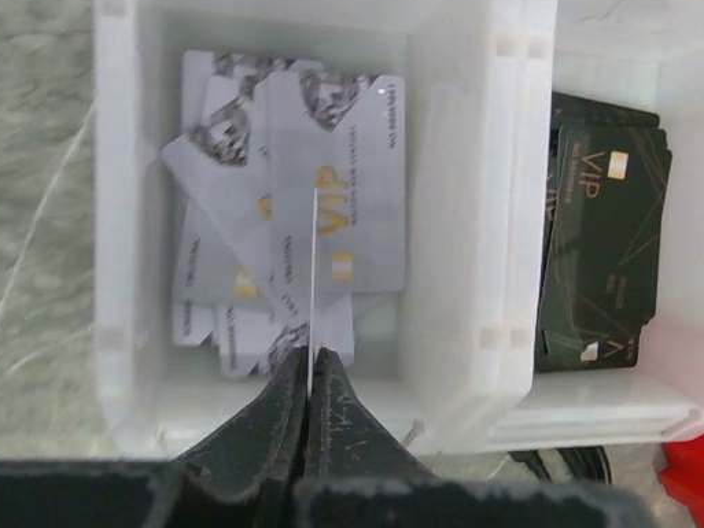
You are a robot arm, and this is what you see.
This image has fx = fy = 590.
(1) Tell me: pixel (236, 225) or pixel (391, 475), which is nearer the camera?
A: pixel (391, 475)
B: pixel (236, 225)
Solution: A
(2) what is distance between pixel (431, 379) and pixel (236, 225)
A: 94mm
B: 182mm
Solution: A
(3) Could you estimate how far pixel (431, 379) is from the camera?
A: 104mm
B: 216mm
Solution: B
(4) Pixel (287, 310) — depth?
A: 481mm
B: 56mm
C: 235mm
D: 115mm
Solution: C
